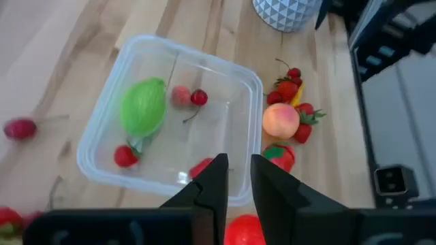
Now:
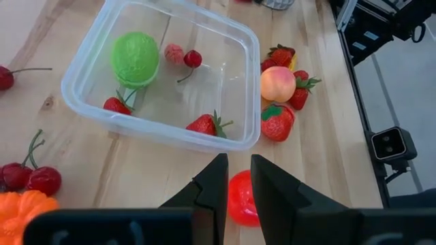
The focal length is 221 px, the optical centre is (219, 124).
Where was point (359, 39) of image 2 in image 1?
[373, 54]
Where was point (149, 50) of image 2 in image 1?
[156, 100]
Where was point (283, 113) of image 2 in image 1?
[283, 155]
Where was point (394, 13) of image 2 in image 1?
[413, 28]
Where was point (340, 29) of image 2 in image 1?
[352, 50]
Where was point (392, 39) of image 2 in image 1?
[409, 54]
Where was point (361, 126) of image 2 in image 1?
[365, 158]
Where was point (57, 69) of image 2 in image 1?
[73, 116]
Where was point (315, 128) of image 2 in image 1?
[317, 161]
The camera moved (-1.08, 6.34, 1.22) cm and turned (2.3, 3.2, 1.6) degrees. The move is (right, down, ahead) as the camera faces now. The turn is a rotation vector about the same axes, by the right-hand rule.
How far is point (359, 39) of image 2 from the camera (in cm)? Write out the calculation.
In image 1: (373, 54)
Lens distortion: small
With the camera's turn undone = (373, 54) rotated by (-2.3, -3.2, -1.6) degrees = (352, 62)
Disparity in y = 62 - 39 = 23 px
Pixels from centre = 62 - 124 = -62 px
Depth = (focal length · move down - pixels from centre · move ahead) / disparity = (221 · 6.34 - (-62) · 1.22) / 23 = (1401.14 - (-75.64)) / 23 = 1476.78 / 23 = 64.2 cm
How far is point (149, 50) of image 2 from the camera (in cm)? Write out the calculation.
In image 1: (156, 100)
Lens distortion: small
With the camera's turn undone = (156, 100) rotated by (-2.3, -3.2, -1.6) degrees = (142, 111)
Disparity in y = 111 - 50 = 61 px
Pixels from centre = 111 - 124 = -13 px
Depth = (focal length · move down - pixels from centre · move ahead) / disparity = (221 · 6.34 - (-13) · 1.22) / 61 = (1401.14 - (-15.86)) / 61 = 1417 / 61 = 23.2 cm
